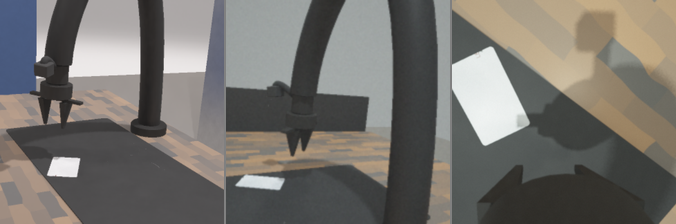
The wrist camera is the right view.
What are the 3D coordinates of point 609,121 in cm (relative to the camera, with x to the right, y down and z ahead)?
(4.8, 1.0, 19.2)

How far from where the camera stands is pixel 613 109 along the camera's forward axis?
19.1 cm

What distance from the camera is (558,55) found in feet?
0.558

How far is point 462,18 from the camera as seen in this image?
14.4 centimetres

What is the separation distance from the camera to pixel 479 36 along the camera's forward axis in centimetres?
15.0

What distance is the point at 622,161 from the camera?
20.0 cm

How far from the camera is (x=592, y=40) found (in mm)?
175

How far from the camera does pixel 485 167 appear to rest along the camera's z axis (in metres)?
0.168

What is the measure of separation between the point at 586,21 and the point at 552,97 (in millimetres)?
82

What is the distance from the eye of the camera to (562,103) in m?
0.176

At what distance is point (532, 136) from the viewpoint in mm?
174

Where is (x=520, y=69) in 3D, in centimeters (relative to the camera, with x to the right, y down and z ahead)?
(-4.4, -4.2, 16.2)

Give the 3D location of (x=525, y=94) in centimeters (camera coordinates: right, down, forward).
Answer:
(-4.0, -1.8, 16.6)
